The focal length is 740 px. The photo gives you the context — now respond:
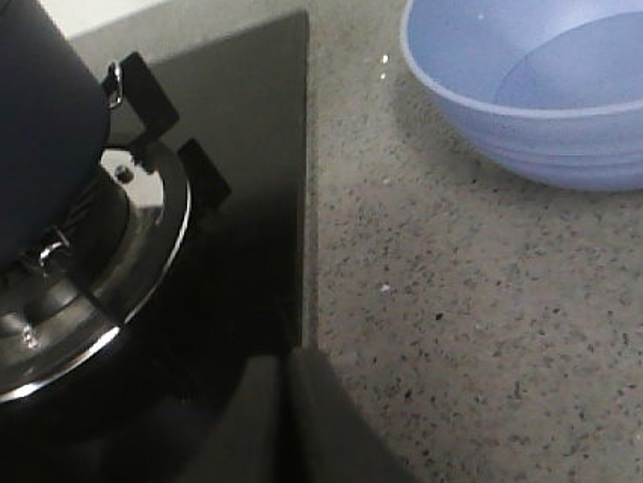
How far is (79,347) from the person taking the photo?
33.3 centimetres

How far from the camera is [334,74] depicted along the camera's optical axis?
42.3 cm

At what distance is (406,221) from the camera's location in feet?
1.07

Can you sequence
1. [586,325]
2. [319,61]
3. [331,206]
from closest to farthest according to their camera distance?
[586,325] < [331,206] < [319,61]

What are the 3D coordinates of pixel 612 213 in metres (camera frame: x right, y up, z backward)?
(0.111, 0.011, -0.289)

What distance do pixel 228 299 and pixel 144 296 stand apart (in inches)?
1.70

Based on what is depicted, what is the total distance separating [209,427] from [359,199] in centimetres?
12.4

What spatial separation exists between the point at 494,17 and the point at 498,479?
7.72 inches

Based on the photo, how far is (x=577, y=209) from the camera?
0.30 meters

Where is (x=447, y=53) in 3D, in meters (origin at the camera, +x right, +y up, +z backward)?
(0.053, 0.079, -0.312)

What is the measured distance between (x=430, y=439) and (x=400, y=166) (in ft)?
0.45

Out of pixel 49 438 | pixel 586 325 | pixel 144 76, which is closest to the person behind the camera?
pixel 586 325

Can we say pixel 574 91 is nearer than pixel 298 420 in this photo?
No

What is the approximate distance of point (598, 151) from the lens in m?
0.23

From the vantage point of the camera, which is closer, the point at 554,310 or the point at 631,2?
the point at 554,310

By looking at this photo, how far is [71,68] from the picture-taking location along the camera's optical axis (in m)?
0.32

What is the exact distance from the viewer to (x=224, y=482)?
0.08 metres

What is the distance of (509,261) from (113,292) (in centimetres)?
18.0

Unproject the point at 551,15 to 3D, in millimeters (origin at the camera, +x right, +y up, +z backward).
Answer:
(104, 102, -337)

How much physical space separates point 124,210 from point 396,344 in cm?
17.1

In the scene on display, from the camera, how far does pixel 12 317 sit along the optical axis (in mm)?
345

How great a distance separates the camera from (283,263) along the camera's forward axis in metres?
0.33
